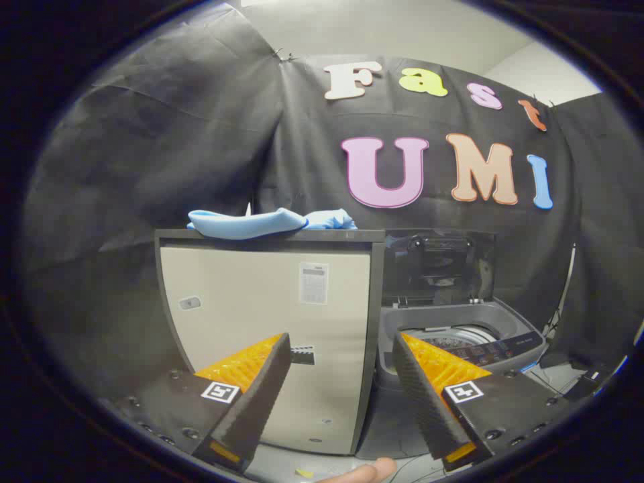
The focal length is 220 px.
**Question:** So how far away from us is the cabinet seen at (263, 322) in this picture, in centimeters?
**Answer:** 27.5 centimeters

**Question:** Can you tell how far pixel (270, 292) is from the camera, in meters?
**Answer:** 0.269 meters

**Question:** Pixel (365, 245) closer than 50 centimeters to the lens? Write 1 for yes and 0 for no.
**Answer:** 1

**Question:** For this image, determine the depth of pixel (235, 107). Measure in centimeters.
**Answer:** 52.3 centimeters

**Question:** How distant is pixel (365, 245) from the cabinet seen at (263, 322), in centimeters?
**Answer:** 18.1 centimeters

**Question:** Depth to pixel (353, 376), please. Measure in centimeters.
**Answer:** 27.4 centimeters

